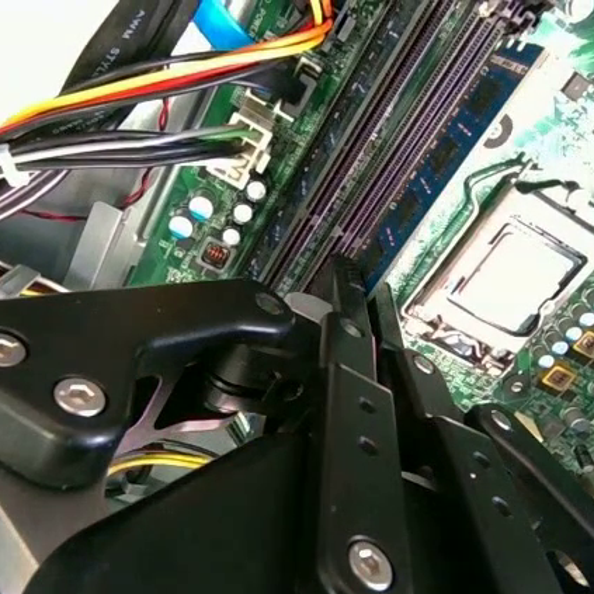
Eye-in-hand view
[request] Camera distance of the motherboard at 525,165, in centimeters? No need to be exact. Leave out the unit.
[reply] 18
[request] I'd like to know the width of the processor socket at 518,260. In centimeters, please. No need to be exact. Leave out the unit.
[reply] 6
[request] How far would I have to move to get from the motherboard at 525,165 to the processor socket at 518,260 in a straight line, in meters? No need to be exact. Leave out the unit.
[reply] 0.03
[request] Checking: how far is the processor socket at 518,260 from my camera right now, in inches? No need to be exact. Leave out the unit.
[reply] 8
